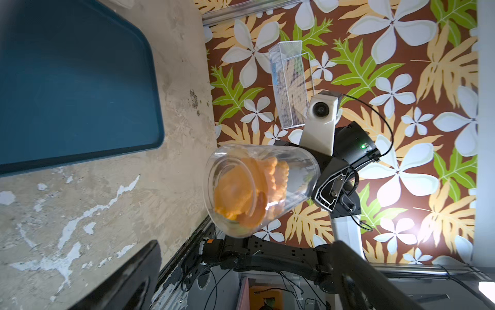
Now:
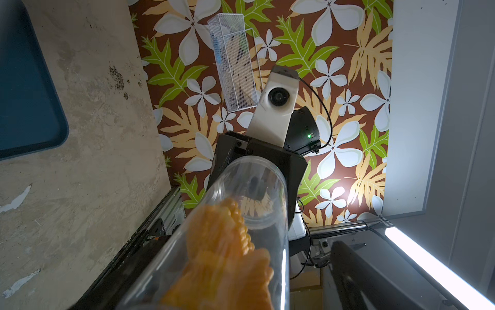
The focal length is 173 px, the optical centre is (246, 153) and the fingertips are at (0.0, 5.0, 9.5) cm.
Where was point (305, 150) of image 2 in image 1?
[361, 163]
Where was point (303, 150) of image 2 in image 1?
[358, 163]
